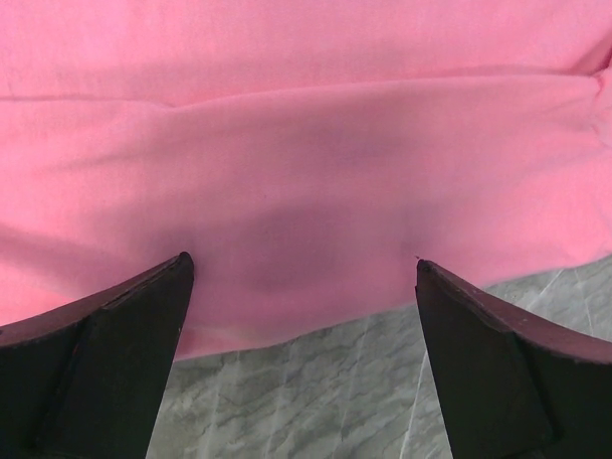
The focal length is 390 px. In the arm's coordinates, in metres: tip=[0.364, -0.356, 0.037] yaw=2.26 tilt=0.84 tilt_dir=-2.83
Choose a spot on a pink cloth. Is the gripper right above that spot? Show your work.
Pink cloth: at (310, 134)
Where the gripper would land: (285, 255)
Gap right in the image: about 0.009 m
Gap up in the image: about 0.051 m
Image right, in the arm's axes = (cos(yaw), sin(yaw)) = (cos(2.26), sin(2.26)) = (-0.636, 0.772)
Image up, in the arm's axes = (-sin(yaw), cos(yaw)) = (-0.772, -0.636)
Move = gap right * image right + gap up * image up = 0.009 * (-0.636, 0.772) + 0.051 * (-0.772, -0.636) = (-0.045, -0.025) m
Target = tip + move = (0.364, -0.356) + (-0.045, -0.025) = (0.319, -0.381) m
Length of the move = sqrt((-0.045)^2 + (-0.025)^2) = 0.051 m
Lined up (within 0.02 m)? 0.051 >= 0.02, so no
